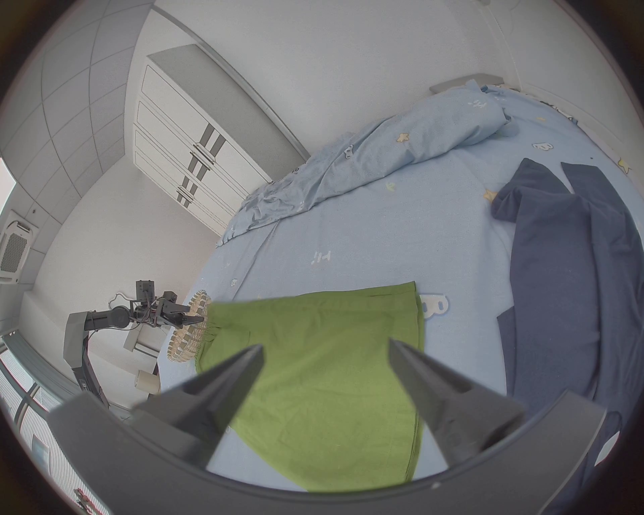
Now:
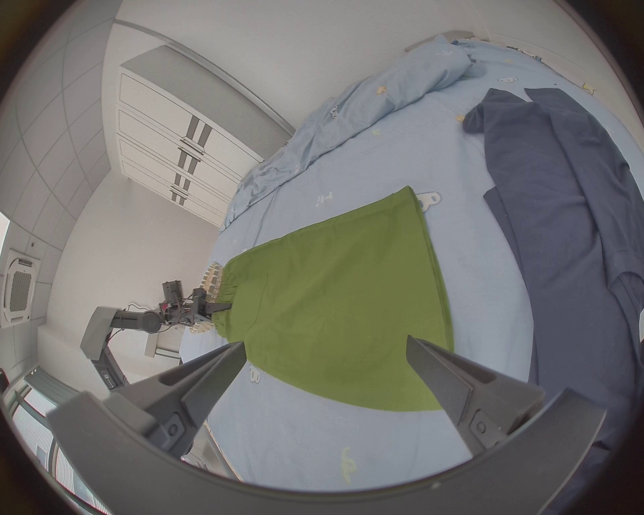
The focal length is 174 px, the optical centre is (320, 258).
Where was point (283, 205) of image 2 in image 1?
[279, 245]
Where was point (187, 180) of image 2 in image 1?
[195, 185]
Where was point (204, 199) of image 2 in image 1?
[209, 206]
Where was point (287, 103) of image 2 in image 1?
[305, 126]
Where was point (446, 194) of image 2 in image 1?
[456, 304]
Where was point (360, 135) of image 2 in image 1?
[371, 185]
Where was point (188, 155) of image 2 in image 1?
[199, 161]
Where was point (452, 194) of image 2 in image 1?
[462, 306]
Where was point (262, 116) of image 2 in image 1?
[278, 135]
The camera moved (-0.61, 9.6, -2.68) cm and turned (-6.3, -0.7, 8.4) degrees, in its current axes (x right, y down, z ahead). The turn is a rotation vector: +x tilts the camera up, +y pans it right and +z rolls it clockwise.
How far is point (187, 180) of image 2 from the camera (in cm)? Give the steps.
Match in image 1: (195, 185)
Lens distortion: too large to triangulate
Depth: about 148.0 cm
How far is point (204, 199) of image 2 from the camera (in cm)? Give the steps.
Match in image 1: (209, 206)
Lens distortion: too large to triangulate
Depth: about 176.4 cm
